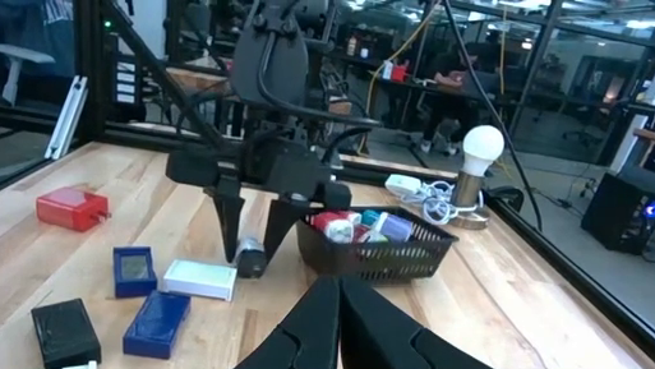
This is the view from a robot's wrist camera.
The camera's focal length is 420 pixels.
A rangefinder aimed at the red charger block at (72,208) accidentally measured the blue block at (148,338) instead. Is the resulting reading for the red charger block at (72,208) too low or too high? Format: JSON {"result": "too low"}
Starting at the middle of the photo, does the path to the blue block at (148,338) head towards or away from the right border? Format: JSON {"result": "away from"}
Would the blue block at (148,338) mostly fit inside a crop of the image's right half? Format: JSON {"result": "no"}
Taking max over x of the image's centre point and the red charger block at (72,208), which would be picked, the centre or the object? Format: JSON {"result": "the centre"}
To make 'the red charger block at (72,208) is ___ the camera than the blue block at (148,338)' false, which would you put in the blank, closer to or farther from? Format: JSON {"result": "closer to"}
